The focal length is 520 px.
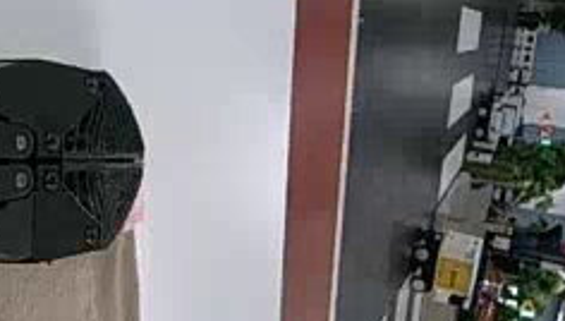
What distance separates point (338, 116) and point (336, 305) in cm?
132.7

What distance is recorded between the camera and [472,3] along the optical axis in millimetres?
6577

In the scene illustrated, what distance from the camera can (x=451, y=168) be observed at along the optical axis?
716.3cm

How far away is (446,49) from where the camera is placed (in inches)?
216.79

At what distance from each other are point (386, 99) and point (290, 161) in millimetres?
1532

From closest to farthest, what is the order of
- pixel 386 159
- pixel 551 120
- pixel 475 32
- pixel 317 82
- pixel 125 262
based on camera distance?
pixel 125 262
pixel 317 82
pixel 386 159
pixel 475 32
pixel 551 120

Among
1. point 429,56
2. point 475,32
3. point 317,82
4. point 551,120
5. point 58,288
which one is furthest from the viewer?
point 551,120

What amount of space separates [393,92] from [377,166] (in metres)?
0.584

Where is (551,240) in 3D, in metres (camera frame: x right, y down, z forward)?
(3.220, 0.960, 5.970)

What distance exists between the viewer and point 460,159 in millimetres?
8076

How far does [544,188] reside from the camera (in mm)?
8245

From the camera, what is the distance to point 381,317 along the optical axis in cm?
470.1

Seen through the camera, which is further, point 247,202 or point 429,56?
point 429,56

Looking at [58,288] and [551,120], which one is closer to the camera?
[58,288]

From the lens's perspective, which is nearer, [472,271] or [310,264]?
[310,264]

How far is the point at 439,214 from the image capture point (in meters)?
6.382

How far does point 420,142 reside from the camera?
5.015 metres

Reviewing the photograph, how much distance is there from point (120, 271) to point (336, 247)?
304.8 cm

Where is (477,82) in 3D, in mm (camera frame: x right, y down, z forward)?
(3217, -1280, 8329)

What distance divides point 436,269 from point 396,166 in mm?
1678

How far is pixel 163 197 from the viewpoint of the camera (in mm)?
306

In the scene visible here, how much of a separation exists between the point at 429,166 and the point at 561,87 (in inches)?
365.51

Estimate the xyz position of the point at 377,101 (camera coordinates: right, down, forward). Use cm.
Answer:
(65.7, -40.4, 354.7)
